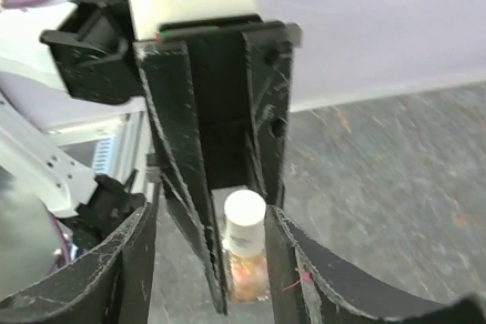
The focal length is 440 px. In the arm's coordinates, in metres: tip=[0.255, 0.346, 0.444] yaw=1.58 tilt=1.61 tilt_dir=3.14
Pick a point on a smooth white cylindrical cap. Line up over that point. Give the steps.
Smooth white cylindrical cap: at (244, 208)
Where the gripper would land: (235, 288)
Error right in the image ~ 0.011 m
Error up in the image ~ 0.012 m
Image right, in the arm's axes = (cos(yaw), sin(yaw)) = (cos(1.58), sin(1.58)) = (-0.009, 1.000)
Image up, in the arm's axes = (-sin(yaw), cos(yaw)) = (-1.000, -0.009)
Move = error right * image right + error up * image up = 0.011 * (-0.009, 1.000) + 0.012 * (-1.000, -0.009) = (-0.012, 0.011) m
Goal = tip + move = (0.255, 0.346) + (-0.012, 0.011) = (0.243, 0.357) m
Length of the move = sqrt((-0.012)**2 + 0.011**2) = 0.016 m
Already lined up (within 0.02 m)? 0.016 < 0.02, so yes
